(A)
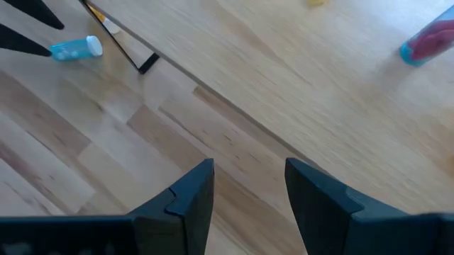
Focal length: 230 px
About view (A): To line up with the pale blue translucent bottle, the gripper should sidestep left.
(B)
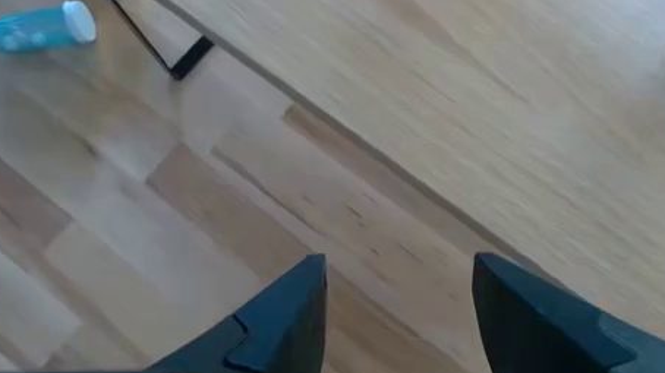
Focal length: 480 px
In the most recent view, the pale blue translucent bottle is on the left.
